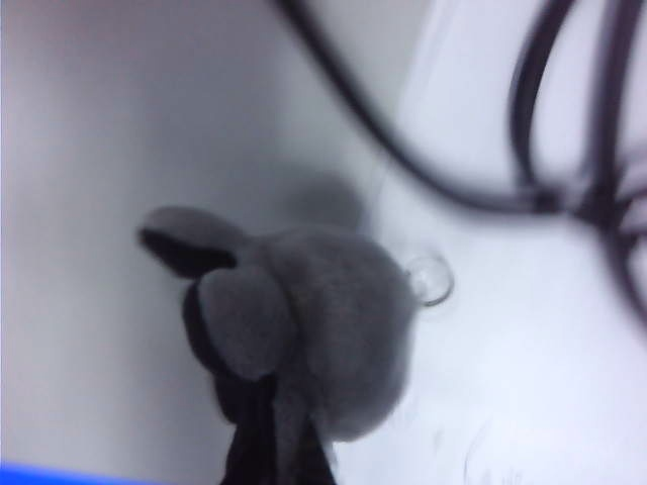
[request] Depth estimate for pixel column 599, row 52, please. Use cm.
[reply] Roughly 15.6 cm from the viewpoint.
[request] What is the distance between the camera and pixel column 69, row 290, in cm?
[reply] Maybe 18.5 cm.
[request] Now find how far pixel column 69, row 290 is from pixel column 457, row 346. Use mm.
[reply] 159 mm
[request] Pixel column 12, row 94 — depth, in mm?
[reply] Depth: 165 mm.
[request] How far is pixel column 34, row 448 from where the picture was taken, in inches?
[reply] Looks like 8.1 in.
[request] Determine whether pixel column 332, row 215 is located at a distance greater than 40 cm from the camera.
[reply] No
